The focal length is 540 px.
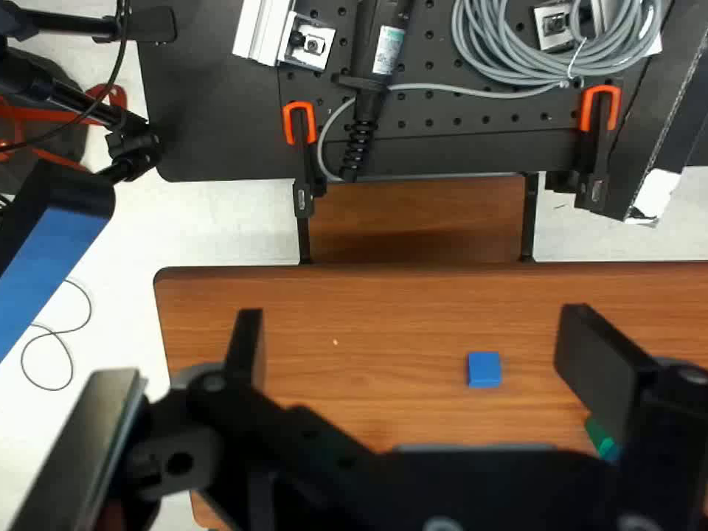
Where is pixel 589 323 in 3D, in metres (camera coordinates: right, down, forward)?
(0.063, 0.015, 0.149)

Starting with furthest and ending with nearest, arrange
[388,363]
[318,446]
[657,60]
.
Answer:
1. [388,363]
2. [657,60]
3. [318,446]

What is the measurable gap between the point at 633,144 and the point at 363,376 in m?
0.346

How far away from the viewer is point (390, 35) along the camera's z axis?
46.4cm

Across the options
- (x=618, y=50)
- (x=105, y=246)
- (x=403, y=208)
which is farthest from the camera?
(x=105, y=246)

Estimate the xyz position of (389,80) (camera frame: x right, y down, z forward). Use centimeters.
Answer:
(3.1, -16.4, 48.3)

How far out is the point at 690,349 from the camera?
21.48 inches

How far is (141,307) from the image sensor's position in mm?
1547

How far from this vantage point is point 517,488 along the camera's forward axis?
0.294 ft

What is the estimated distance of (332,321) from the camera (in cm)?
56.5

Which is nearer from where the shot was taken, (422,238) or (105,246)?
(422,238)

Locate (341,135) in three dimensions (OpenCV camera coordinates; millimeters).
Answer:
(-12, -125, 521)

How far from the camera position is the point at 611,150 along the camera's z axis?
0.526 meters

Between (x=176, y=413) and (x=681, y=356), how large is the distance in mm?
569

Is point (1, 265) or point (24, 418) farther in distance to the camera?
point (24, 418)

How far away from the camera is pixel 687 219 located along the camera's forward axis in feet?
4.234

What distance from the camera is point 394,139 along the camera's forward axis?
0.521 meters

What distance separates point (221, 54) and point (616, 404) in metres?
0.477

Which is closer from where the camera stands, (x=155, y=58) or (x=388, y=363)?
(x=155, y=58)

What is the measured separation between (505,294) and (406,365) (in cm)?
12.7

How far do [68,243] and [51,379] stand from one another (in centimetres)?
169.3

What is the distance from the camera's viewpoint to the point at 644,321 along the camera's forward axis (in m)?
0.538

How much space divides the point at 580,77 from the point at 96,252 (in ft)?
4.530
